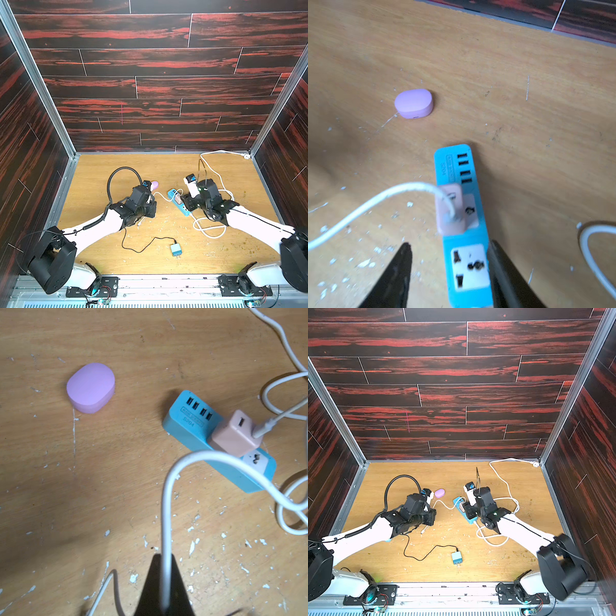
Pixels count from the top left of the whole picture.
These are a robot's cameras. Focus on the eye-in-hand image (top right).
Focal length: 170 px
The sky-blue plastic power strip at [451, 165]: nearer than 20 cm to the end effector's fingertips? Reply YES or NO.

YES

